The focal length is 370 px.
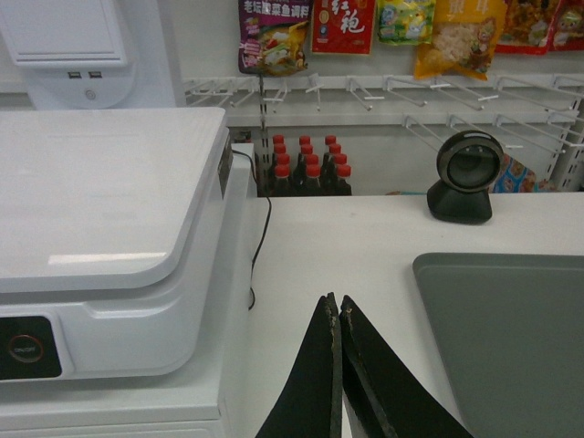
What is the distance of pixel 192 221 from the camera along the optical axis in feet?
0.766

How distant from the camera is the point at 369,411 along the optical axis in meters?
0.073

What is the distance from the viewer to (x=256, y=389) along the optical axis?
0.333 meters

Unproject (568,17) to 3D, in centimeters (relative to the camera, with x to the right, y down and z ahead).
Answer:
(64.7, -50.7, 89.3)

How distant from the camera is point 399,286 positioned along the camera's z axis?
45.5 cm

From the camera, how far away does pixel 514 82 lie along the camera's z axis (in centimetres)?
99.3

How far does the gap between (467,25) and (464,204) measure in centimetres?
55.9

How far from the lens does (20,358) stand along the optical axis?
0.616 ft

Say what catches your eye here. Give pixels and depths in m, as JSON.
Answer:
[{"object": "red hanging packet", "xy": [342, 26], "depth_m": 0.872}, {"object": "purple snack bag", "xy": [272, 36], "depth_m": 0.860}]

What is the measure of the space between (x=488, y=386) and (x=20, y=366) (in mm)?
357

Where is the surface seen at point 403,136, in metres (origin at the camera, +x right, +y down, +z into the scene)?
(0.297, -0.264, 1.076)

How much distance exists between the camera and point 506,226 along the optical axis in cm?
57.1

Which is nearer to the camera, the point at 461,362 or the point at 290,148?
the point at 461,362

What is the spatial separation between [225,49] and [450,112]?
63.2cm

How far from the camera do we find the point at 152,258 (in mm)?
190

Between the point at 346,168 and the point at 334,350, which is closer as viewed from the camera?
the point at 334,350

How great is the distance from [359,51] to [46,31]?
68.7cm

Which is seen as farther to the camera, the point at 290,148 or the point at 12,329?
the point at 290,148
